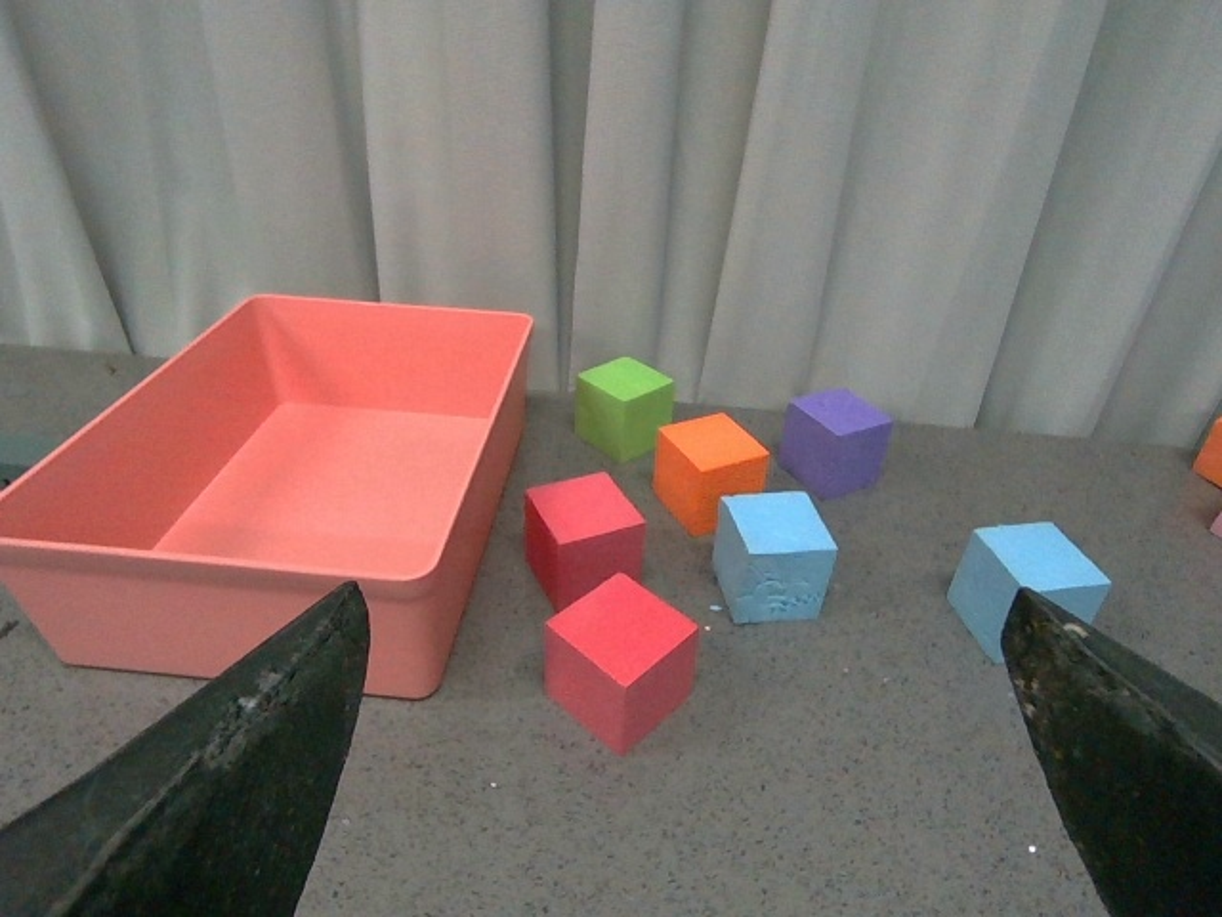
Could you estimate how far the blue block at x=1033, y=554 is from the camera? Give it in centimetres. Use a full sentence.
Measured from the camera, the blue block at x=1033, y=554 is 47 cm away.
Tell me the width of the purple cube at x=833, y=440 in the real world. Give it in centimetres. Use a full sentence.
From the image, the width of the purple cube at x=833, y=440 is estimated at 8 cm.
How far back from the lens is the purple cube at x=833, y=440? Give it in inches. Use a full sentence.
The camera sees the purple cube at x=833, y=440 at a depth of 23 in.
